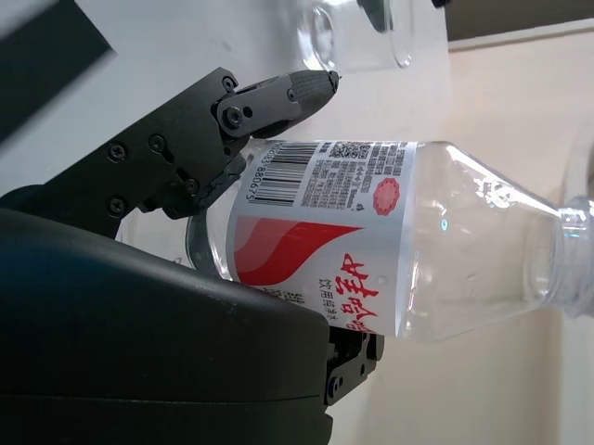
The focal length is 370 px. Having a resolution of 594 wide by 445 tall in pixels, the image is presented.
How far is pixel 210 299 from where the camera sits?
0.205 feet

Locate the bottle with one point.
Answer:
[390,241]

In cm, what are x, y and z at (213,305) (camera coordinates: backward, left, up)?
(-6.3, 1.6, -1.4)

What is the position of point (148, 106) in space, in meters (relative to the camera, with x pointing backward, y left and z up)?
(-0.205, 0.088, 0.066)

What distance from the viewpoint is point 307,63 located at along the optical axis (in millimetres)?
325

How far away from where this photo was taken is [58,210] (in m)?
0.07

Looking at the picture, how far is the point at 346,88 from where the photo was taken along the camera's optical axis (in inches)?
16.30

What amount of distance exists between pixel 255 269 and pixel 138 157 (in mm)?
40

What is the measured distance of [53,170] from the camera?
6.58 inches

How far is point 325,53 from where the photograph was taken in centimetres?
32.5

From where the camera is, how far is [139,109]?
20.1 centimetres

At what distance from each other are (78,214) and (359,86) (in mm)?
424

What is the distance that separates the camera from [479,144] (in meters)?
0.78

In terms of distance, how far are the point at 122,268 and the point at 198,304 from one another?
0.045ft
